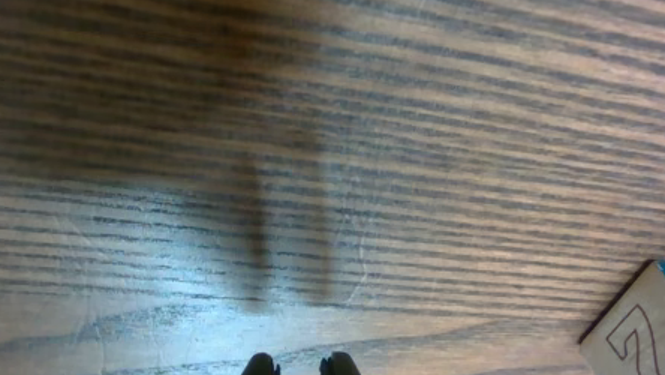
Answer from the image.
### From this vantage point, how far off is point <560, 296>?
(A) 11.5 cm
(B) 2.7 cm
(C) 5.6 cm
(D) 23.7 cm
(A)

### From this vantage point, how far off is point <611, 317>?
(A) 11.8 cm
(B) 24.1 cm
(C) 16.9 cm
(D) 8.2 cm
(A)

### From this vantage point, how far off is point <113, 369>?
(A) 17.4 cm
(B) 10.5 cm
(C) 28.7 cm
(B)

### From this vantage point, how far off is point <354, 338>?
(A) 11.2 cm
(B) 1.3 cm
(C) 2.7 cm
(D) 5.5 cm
(A)

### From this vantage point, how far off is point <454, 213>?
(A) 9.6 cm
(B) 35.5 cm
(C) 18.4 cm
(A)

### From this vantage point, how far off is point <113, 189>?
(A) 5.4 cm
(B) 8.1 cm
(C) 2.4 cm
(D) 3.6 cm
(B)

